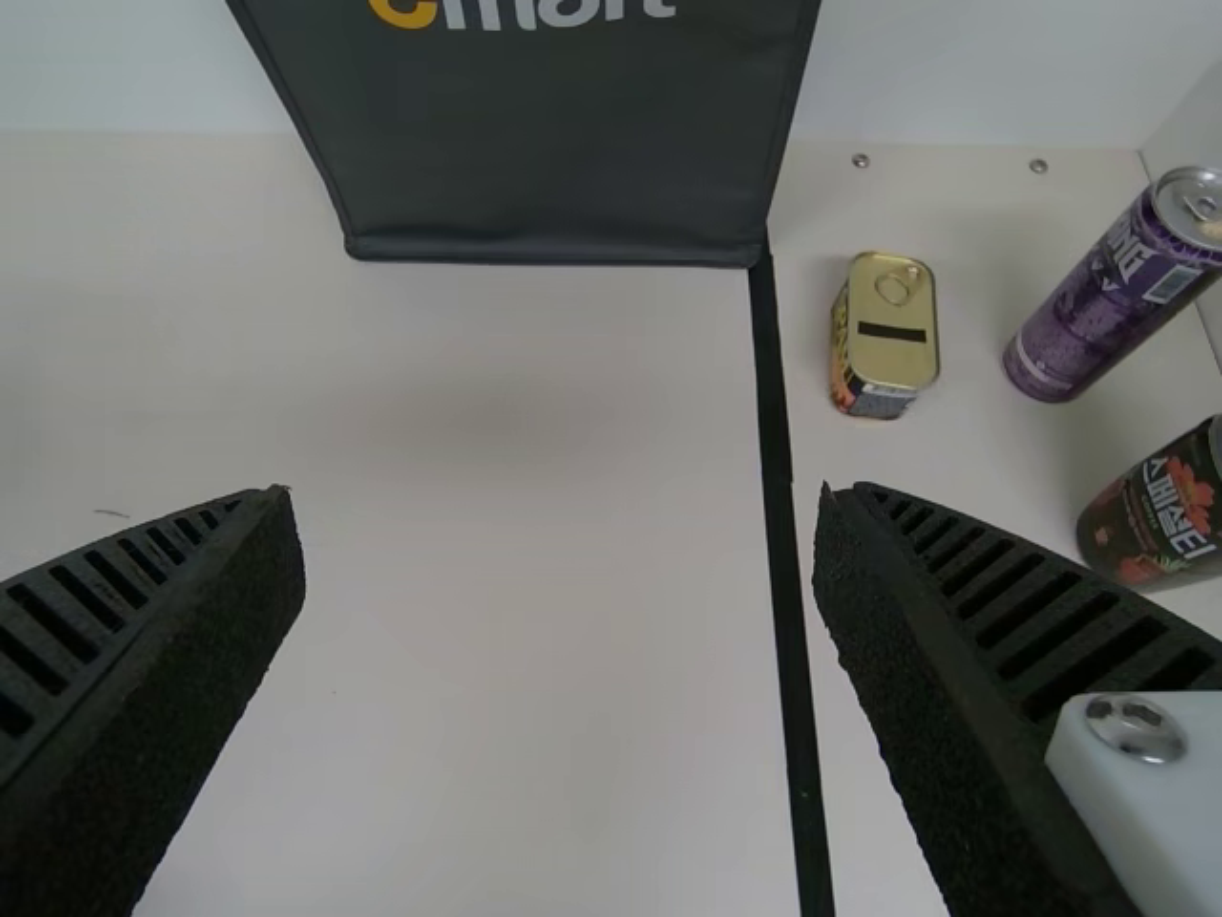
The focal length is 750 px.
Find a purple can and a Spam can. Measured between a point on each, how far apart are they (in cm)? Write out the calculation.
Purple can: at (1156, 258), depth ≈ 37.9 cm
Spam can: at (884, 314), depth ≈ 47.0 cm
Offset across the image ≈ 10.7 cm
Depth offset = 47.0 - 37.9 = 9.1 cm
Total distance = sqrt(offset across the image^2 + depth offset^2) = sqrt(10.7^2 + 9.1^2) = 14.0 cm
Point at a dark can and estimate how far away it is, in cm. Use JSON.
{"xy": [1148, 530], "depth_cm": 39.2}
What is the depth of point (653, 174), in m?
0.47
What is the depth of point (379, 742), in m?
0.40
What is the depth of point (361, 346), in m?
0.51
